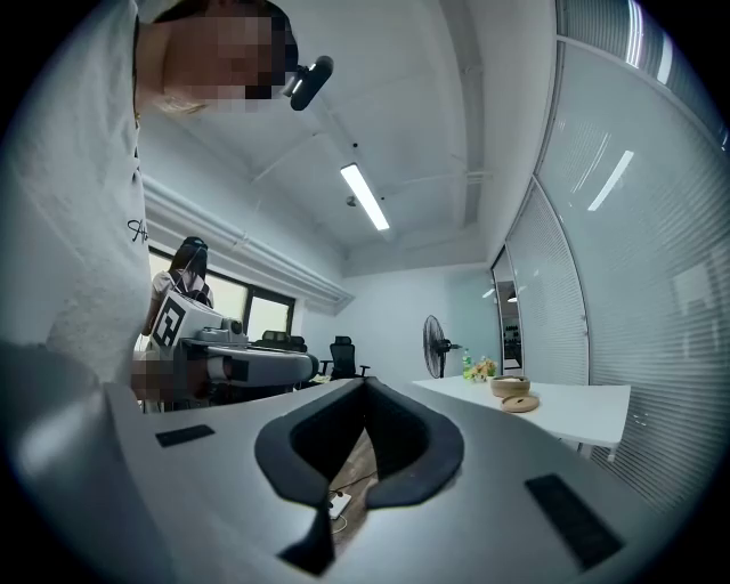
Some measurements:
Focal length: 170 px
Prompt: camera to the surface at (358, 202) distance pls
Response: 2.77 m

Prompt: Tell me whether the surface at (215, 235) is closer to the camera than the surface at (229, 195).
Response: Yep

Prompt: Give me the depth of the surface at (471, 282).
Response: 2.82 m

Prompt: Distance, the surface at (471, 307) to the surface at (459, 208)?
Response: 1.76 m

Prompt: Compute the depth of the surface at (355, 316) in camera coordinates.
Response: 3.62 m

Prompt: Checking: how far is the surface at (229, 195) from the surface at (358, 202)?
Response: 1.97 m

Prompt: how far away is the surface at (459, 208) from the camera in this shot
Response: 2.65 m

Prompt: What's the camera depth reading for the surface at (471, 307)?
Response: 2.71 m

